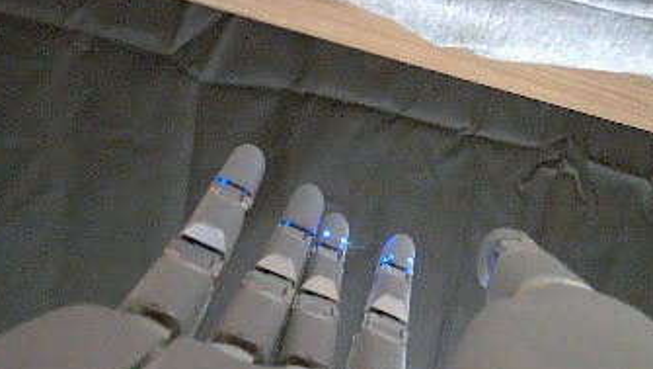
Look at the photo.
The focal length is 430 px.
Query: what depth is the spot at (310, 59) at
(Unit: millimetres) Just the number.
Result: 451
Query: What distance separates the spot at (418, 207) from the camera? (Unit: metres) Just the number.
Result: 0.458
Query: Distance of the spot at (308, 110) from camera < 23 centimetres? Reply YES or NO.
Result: NO
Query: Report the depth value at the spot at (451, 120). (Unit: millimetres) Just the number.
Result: 466
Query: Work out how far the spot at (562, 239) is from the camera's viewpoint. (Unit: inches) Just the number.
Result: 19.0
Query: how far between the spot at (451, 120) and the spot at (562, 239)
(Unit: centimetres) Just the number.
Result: 18.3
